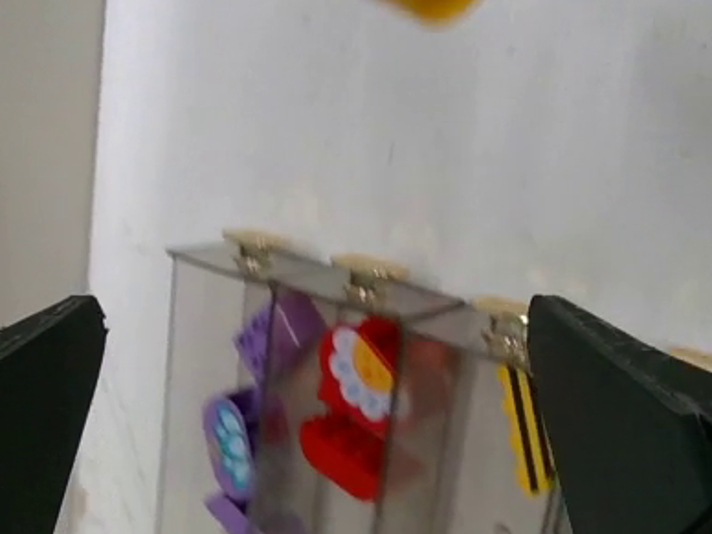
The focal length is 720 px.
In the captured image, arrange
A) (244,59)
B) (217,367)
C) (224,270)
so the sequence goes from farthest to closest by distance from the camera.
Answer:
1. (217,367)
2. (244,59)
3. (224,270)

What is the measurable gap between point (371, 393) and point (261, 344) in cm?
9.0

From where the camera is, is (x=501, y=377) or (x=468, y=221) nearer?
(x=501, y=377)

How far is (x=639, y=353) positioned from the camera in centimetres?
10.9

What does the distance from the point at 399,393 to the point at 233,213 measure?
0.191 m

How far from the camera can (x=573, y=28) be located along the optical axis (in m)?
0.322

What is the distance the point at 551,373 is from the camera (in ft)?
0.449

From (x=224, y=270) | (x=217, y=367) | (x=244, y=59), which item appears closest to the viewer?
(x=224, y=270)

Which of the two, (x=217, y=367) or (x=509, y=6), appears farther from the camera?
(x=217, y=367)

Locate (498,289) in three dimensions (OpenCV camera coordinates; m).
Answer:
(0.070, 0.011, 0.359)

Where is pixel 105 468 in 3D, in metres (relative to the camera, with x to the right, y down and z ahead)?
(-0.204, 0.164, 0.584)

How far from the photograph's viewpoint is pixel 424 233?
38.1cm

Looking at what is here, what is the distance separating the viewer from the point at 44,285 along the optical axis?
0.547 m

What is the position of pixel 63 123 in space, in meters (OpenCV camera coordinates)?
(-0.219, -0.107, 0.525)

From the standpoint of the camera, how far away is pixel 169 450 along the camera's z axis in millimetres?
445

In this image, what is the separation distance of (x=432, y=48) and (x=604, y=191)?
115 millimetres

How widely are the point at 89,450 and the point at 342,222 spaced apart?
33.3cm

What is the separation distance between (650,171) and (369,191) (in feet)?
0.488

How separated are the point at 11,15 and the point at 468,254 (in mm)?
353

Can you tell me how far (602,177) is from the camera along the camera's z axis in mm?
322

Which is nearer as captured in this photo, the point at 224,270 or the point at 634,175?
the point at 634,175

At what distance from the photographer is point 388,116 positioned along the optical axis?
1.268ft

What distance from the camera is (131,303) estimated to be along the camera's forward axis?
0.541 meters
